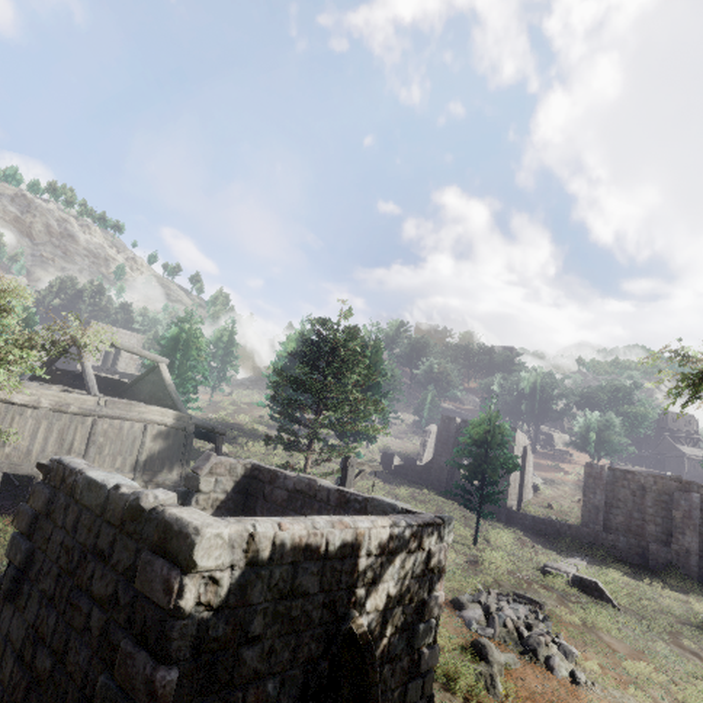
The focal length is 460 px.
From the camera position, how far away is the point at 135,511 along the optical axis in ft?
17.5

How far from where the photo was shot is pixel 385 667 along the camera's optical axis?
7580mm

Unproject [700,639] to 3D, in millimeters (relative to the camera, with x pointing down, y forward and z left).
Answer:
(12515, 21689, -15102)

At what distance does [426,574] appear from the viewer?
336 inches

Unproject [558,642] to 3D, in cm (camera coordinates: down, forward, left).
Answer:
(1002, 1693, -706)

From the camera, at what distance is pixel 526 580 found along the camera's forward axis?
22879mm

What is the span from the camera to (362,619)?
23.1 ft

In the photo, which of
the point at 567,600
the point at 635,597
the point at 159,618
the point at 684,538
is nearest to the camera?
the point at 159,618

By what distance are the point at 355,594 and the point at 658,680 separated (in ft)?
52.5

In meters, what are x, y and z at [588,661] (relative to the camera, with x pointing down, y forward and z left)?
(10.44, 16.66, -7.94)

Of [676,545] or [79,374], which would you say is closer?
[79,374]

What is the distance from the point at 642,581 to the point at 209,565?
3180 cm

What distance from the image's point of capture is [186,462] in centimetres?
2309

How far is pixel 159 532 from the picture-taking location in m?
5.05

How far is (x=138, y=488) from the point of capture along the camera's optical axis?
600 centimetres

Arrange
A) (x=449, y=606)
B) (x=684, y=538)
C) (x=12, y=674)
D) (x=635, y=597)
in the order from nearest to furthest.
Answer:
1. (x=12, y=674)
2. (x=449, y=606)
3. (x=635, y=597)
4. (x=684, y=538)

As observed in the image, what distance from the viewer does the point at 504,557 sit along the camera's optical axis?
84.7ft

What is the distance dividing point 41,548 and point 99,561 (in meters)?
1.73

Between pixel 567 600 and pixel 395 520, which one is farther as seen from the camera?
pixel 567 600

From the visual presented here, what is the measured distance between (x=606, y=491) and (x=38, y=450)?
33.9m

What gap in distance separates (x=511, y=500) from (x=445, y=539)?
32224 millimetres

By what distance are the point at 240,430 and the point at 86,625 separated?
4264 cm

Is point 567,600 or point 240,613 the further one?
point 567,600
